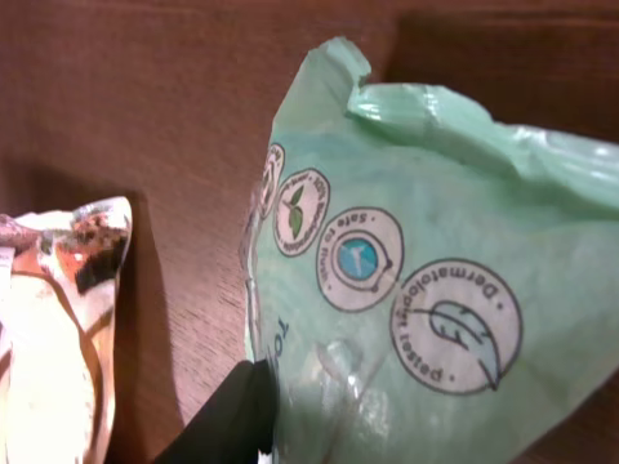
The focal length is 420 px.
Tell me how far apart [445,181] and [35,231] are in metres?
0.196

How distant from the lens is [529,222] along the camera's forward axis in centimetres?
6.7

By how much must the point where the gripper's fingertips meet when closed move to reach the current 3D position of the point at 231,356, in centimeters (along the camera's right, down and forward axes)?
(-2.9, 0.9, 5.2)

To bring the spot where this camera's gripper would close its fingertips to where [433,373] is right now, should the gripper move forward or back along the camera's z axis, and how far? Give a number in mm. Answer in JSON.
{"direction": "back", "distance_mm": 30}

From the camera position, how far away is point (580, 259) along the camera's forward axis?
6.3 centimetres

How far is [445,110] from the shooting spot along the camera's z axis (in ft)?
0.254

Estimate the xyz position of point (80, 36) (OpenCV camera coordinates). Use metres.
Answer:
(-0.104, -0.088, 0.189)

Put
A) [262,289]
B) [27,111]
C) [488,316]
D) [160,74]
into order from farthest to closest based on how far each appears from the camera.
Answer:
[27,111]
[160,74]
[262,289]
[488,316]

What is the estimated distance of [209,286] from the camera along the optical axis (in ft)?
0.493

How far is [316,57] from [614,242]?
0.070m

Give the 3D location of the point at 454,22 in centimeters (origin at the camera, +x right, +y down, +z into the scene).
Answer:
(3.1, -4.4, 8.7)

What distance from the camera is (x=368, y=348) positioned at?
0.070 m

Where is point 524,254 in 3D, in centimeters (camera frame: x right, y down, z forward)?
(3.3, 0.4, 6.4)

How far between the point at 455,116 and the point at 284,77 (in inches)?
2.28

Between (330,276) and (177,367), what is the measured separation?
0.392 ft

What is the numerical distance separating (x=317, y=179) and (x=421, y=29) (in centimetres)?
4.3

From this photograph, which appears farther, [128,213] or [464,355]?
[128,213]

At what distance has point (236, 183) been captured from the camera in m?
0.135

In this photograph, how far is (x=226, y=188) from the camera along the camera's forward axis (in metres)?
0.138

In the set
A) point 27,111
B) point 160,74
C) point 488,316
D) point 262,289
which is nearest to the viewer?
point 488,316

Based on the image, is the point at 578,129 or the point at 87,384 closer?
the point at 578,129

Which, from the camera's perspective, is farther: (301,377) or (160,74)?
(160,74)

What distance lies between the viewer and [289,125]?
94 mm

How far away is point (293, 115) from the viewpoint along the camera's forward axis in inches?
3.71

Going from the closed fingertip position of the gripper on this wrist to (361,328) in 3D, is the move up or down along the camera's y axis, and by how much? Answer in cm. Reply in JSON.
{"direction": "up", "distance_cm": 1.8}

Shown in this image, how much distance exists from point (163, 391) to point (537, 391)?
15.7 cm

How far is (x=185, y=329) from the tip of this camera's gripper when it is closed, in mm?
84
